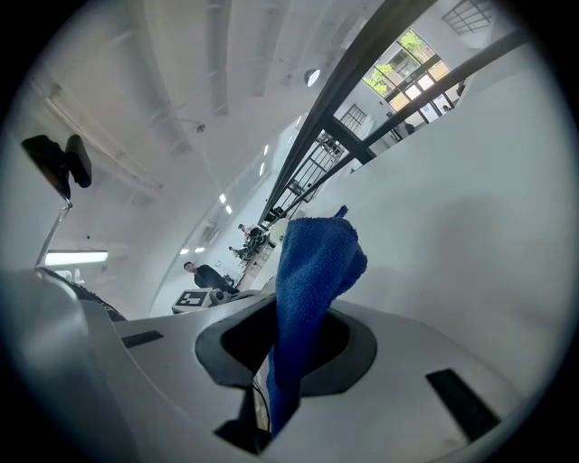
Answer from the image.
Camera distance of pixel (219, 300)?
Roughly 232 mm.
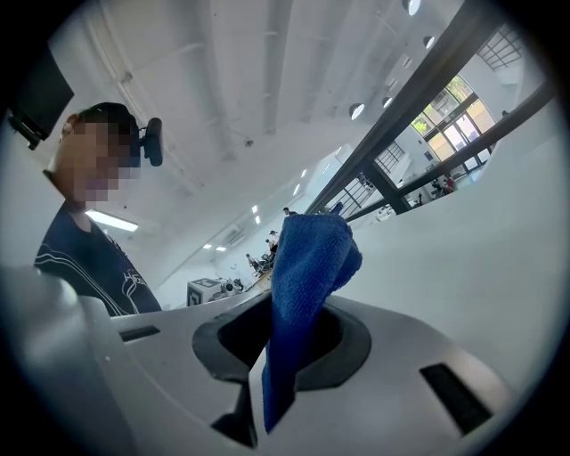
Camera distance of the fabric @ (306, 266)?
Roughly 83 mm.
